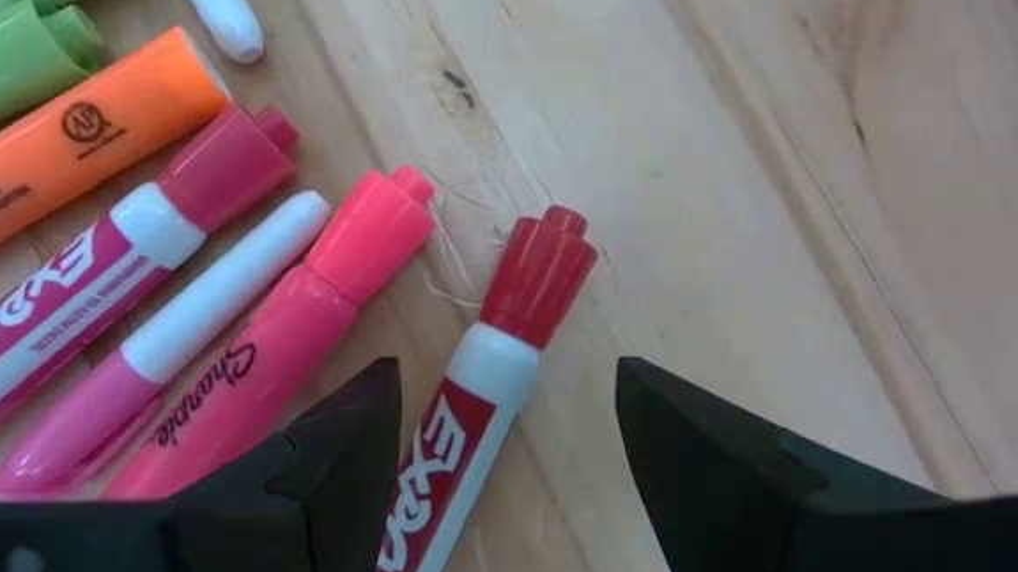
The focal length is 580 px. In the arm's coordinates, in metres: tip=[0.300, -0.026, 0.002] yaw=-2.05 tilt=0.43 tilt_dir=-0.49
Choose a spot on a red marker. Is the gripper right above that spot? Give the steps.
Red marker: pixel (496, 363)
Where the gripper would land: (507, 372)
Gap right in the image ≈ -0.002 m
Gap up in the image ≈ 0.002 m
Image right, in the arm's axes = (cos(yaw), sin(yaw)) = (cos(-2.05), sin(-2.05)) = (-0.461, -0.887)
Image up, in the arm's axes = (-sin(yaw), cos(yaw)) = (0.887, -0.461)
Move = gap right · image right + gap up · image up = -0.002 · (-0.461, -0.887) + 0.002 · (0.887, -0.461) = (0.003, 0.001) m
New position = tip + move = (0.300, -0.026) + (0.003, 0.001) = (0.303, -0.025) m
Length of the move = √(0.003² + 0.001²) = 0.003 m
Lined up (within 0.02 m)? 0.003 < 0.02, so yes
